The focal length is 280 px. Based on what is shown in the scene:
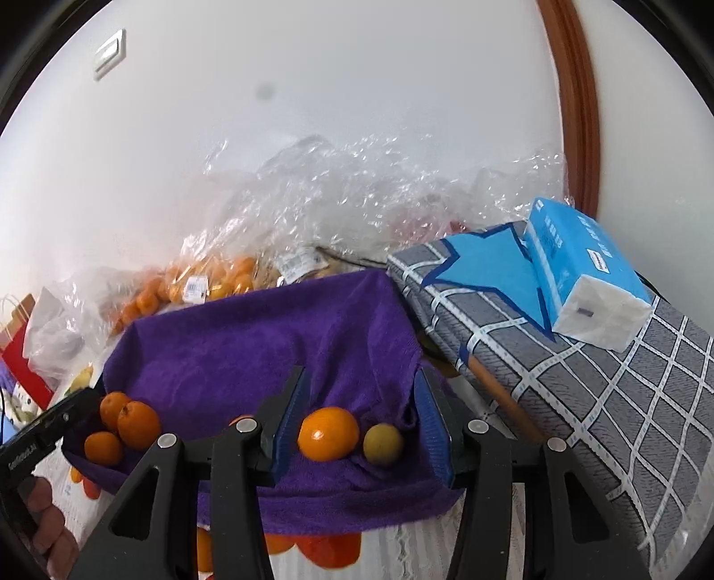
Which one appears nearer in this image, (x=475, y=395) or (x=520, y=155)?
(x=475, y=395)

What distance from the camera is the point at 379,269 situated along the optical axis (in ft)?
0.859

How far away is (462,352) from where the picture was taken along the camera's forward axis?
0.576 ft

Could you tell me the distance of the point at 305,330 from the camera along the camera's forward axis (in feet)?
0.835

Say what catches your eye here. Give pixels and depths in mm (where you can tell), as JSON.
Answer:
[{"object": "yellow-green fruit", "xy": [383, 444], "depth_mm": 136}, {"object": "folded grey checked cloth", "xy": [602, 379]}, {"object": "blue tissue pack", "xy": [585, 286], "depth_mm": 138}]

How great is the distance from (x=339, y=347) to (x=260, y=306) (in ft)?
0.345

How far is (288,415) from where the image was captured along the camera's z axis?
0.083m

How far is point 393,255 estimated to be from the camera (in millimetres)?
245

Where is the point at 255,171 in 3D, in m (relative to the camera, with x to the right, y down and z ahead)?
(-0.158, -0.196, 0.349)

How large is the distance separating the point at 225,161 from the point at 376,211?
0.247m

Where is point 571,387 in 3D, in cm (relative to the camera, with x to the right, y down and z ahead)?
(11.7, 4.6, 11.6)

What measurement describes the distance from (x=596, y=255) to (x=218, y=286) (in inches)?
15.67

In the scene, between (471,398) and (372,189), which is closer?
(471,398)

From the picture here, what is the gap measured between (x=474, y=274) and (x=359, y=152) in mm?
247

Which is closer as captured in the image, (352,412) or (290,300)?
(352,412)

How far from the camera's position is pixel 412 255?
0.785 ft

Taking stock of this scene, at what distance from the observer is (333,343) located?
22.1 centimetres

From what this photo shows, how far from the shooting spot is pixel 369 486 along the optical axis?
13.0 centimetres
